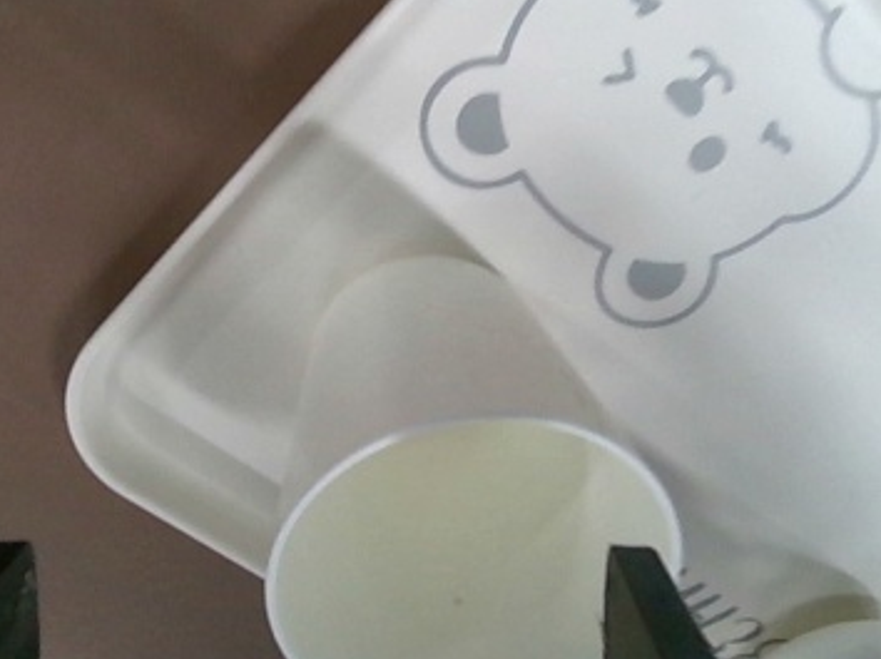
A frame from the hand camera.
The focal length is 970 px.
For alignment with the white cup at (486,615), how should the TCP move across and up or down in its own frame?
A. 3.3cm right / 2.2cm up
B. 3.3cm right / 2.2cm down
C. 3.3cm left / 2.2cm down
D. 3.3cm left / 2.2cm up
B
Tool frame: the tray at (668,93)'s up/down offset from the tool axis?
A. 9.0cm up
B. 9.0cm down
A
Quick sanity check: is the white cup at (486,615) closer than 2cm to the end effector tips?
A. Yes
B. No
B
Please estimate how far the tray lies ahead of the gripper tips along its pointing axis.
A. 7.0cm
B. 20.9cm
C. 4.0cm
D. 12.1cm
A
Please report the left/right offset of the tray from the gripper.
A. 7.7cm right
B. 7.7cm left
A
